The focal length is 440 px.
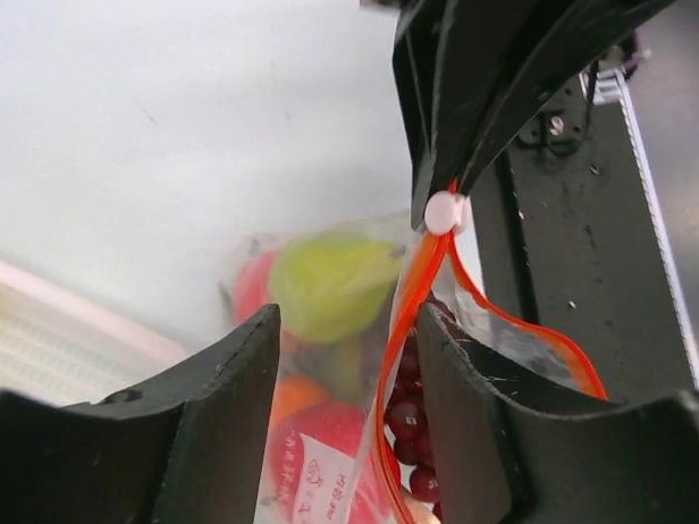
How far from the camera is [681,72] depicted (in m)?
0.43

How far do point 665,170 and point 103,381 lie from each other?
0.54 m

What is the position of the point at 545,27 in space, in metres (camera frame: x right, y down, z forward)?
(0.054, -0.065, 0.121)

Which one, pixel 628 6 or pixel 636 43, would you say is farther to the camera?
pixel 636 43

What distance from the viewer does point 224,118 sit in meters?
0.45

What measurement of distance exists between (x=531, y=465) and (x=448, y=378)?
0.05 m

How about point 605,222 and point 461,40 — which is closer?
point 461,40

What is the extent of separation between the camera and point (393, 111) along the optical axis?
44.0cm

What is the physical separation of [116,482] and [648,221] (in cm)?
46.0

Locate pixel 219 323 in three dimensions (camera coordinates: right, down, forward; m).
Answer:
(-0.116, 0.055, 0.398)

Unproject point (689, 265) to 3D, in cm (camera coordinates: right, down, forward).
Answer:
(30.3, 0.4, 38.8)

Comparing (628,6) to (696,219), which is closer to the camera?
(628,6)

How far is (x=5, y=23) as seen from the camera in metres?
0.48

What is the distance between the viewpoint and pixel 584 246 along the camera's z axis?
1.295 feet

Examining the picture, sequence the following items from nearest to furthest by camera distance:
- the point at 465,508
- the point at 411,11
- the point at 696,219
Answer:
1. the point at 465,508
2. the point at 411,11
3. the point at 696,219

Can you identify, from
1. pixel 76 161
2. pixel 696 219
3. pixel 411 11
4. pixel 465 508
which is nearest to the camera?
pixel 465 508

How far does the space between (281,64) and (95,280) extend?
11.08 inches

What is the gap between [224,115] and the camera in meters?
0.45

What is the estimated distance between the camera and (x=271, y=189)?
0.43 m

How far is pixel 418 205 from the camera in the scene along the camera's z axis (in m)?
0.18

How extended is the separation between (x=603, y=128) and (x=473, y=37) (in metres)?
0.36

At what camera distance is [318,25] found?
0.47m

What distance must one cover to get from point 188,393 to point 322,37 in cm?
46.3
